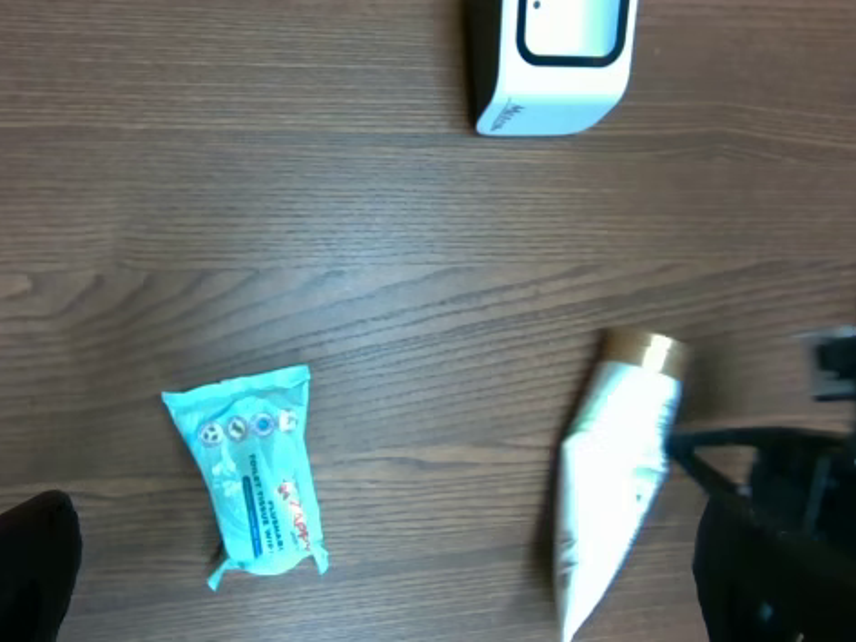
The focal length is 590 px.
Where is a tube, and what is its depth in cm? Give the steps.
Position in the image: (615, 463)
Opposite edges: (559, 478), (653, 495)
Apparent size = √((653 - 559)² + (495 - 478)²) = 96 px
Actual size ≈ 6.4 cm
Distance = focal length · actual size / apparent size = 590 · 6.4 / 96 = 39.3 cm
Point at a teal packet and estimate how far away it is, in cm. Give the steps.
Position in the image: (240, 416)
Opposite edges: (235, 380), (275, 574)
Apparent size = √((275 - 235)² + (574 - 380)²) = 198 px
Actual size ≈ 11.7 cm
Distance = focal length · actual size / apparent size = 590 · 11.7 / 198 = 34.9 cm
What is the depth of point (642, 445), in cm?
39.4
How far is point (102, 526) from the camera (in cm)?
35.1
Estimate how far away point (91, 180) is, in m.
0.357
